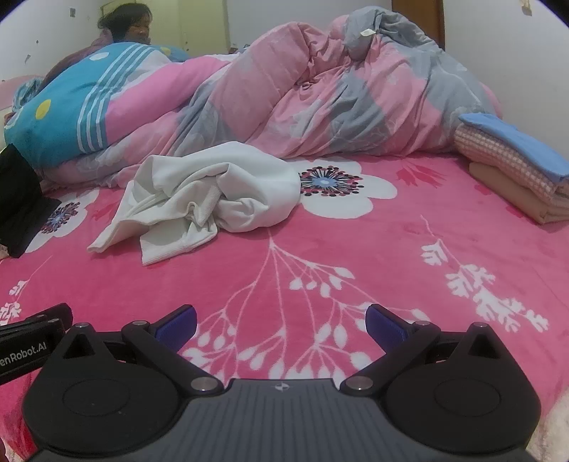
> Could you estimate how much farther the surface at <258, 52> is from the camera than the surface at <186, 241>? A rough figure will do. Say it as you would aloud.
Seventeen centimetres.
> how far away is the surface at <347, 102> from the camera in this shot
A rough figure will do. Say it as you would aloud.
Forty-eight centimetres.
> the surface at <396, 138> further than 80 centimetres from cam
No.
> distance from the surface at <186, 241> to the surface at <332, 333>? A rough figure will do. Say it as you would aloud.
Twenty-one centimetres.
> Seen from the camera, which is farther off, the surface at <332, 333> or the surface at <423, 113>?
The surface at <423, 113>.
> In three-dimensional space, how far apart are the surface at <258, 52> and the surface at <423, 113>? A rough figure will do. Say it as you would aloud.
Forty centimetres.
> From the surface at <347, 102>, how far is the surface at <396, 138>? A rough figure will do. Say it as you would aloud.
Thirteen centimetres.
